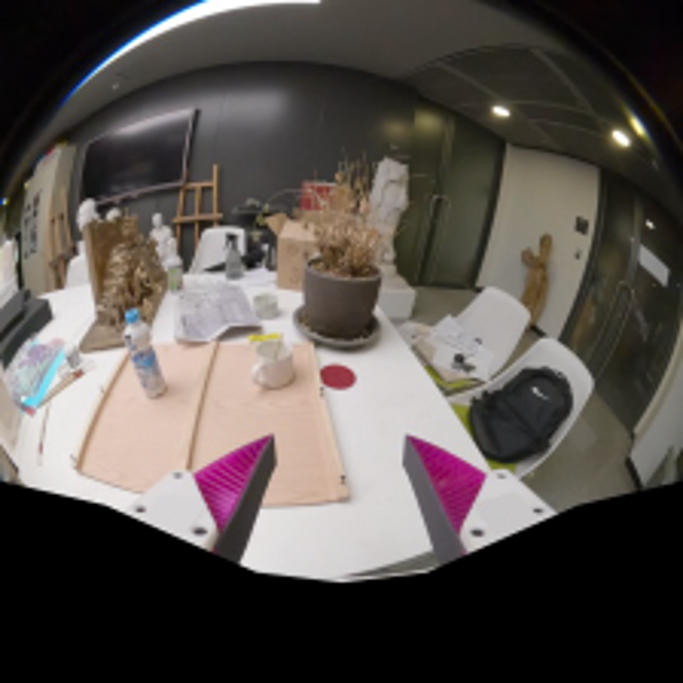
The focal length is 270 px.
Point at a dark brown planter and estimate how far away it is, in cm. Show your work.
Pixel: (343, 300)
Edges: (304, 296), (373, 308)
Apparent span = √((373 − 304)² + (308 − 296)²) = 70 px
Real span ≈ 19.4 cm
Depth = focal length × real span / apparent span = 270 × 19.4 / 70 = 74.8 cm
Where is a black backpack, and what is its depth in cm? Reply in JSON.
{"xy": [519, 416], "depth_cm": 78.9}
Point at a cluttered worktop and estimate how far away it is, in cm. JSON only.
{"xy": [367, 428], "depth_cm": 52.9}
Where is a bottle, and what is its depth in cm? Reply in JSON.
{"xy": [144, 352], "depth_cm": 43.0}
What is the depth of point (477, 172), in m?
2.849
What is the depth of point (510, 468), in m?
0.749
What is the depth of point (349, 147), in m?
2.231
